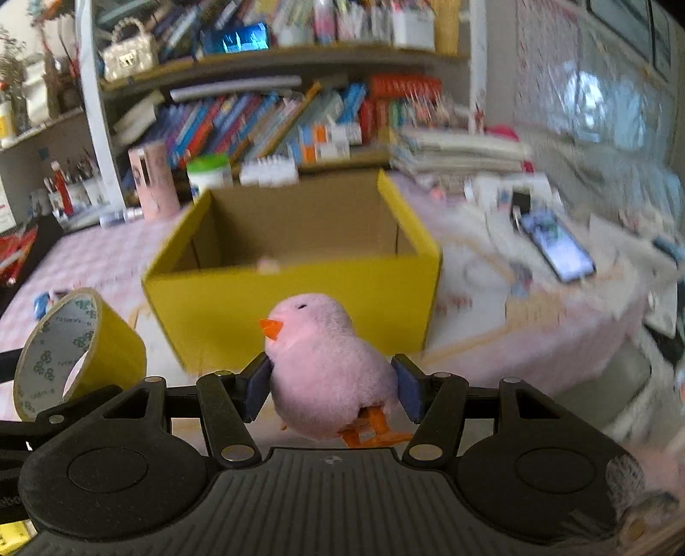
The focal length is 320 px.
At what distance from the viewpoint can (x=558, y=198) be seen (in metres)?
0.555

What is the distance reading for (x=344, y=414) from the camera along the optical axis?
0.102 metres

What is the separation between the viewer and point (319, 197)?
0.410 m

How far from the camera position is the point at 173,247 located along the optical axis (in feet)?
0.927

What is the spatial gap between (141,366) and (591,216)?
1371 mm

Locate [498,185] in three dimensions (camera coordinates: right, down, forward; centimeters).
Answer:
(33.2, -19.6, 55.0)

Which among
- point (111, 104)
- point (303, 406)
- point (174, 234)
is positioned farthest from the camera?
point (111, 104)

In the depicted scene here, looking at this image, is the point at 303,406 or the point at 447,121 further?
the point at 447,121

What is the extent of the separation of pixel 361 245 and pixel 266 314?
0.785 ft

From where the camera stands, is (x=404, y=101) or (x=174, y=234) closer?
(x=174, y=234)

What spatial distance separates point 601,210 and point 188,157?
159.1 cm

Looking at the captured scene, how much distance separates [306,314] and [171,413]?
63 millimetres

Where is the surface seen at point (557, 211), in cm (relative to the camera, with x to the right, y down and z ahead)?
(44.7, -14.4, 50.6)

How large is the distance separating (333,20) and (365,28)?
84mm

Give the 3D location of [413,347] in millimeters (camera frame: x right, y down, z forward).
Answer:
(78, 60, 294)

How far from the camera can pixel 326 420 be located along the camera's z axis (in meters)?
0.103

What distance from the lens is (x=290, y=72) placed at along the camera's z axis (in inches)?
27.00

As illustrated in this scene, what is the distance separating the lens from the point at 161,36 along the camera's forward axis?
48.8 centimetres

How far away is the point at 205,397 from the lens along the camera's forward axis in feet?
0.260

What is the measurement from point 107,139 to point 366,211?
600mm

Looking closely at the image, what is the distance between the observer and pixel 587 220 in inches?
35.80

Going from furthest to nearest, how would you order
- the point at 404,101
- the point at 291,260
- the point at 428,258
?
the point at 404,101 → the point at 291,260 → the point at 428,258

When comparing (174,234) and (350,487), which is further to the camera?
(174,234)
